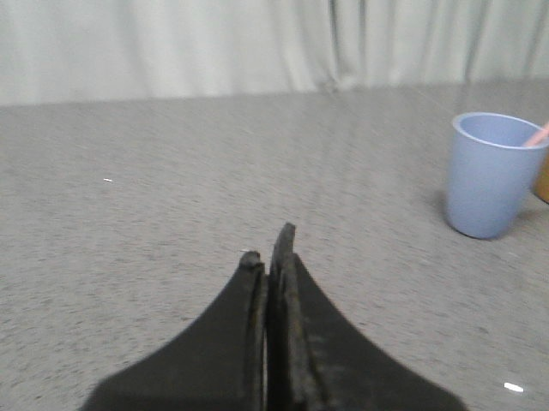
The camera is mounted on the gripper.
- What is the depth value of the spot at pixel (230, 148) (centimeters)? Just the number.
= 58.4
- Camera-to-spot at pixel (529, 388) range (centimeters)? Just the number.
= 27.8
- I'd like the distance from the camera to the spot at pixel (420, 357). I need it in centimeters. Just the number.
= 29.8
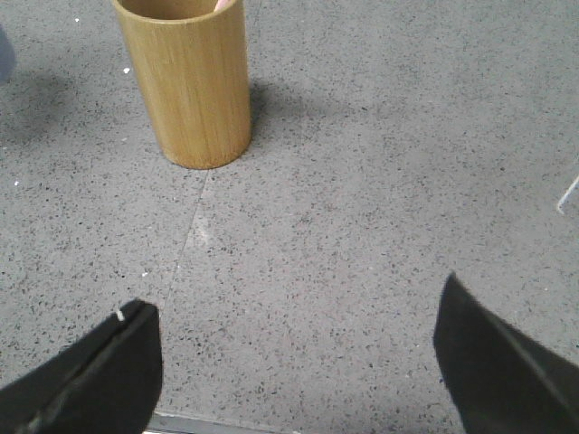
- What is the depth value of the spot at pixel (539, 390) (centimeters)? Just the number.
= 7.1
- Camera-to-spot at pixel (243, 256) range (centimeters)? Just the number.
= 31.8
- I'd like the distance from the camera to the spot at pixel (554, 52). I need it in centimeters. Just the number.
= 45.2
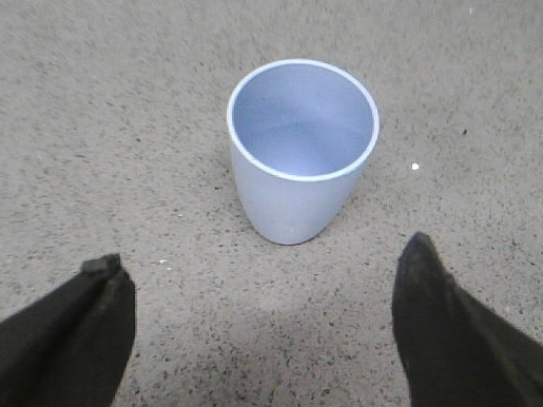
- What is the depth value of the spot at pixel (263, 124) (centimeters)? Just the number.
= 30.8
- Camera-to-spot at pixel (98, 262) range (centimeters)? Just the number.
= 10.4
- I'd like the distance from the camera to the spot at pixel (144, 102). I need it in centimeters. Just the number.
= 39.4
